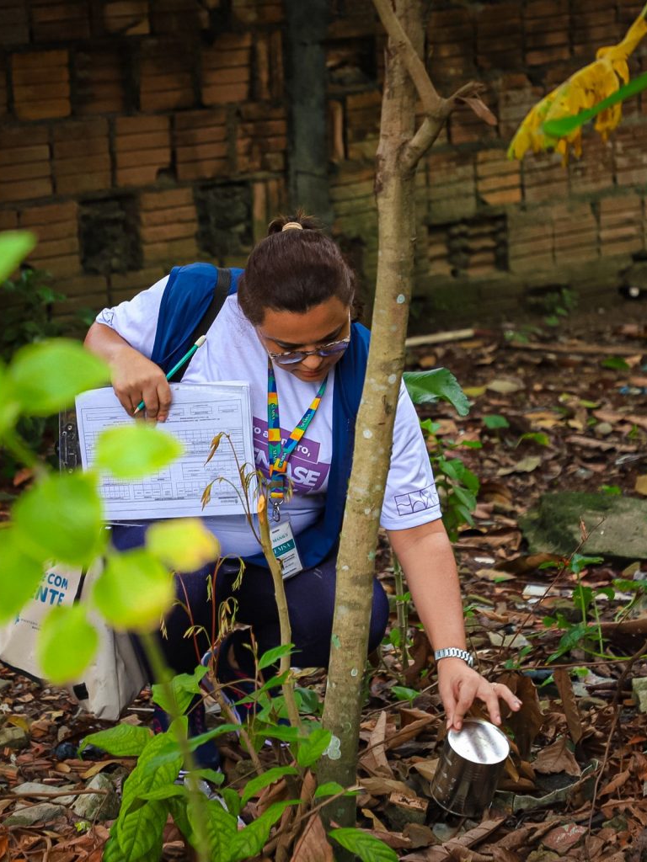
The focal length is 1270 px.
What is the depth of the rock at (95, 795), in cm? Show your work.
Edge pixels: (71, 804), (119, 804)
True span ≈ 11.0 cm
Span in the image = 119 - 71 = 48 px
Depth = focal length × true span / span in the image = 1270 × 11.0 / 48 = 291.0 cm
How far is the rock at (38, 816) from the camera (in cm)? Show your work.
Edge pixels: (4, 824), (64, 806)
True span ≈ 14.6 cm
Span in the image = √((64 - 4)² + (824 - 806)²) = 63 px
Depth = focal length × true span / span in the image = 1270 × 14.6 / 63 = 294.3 cm
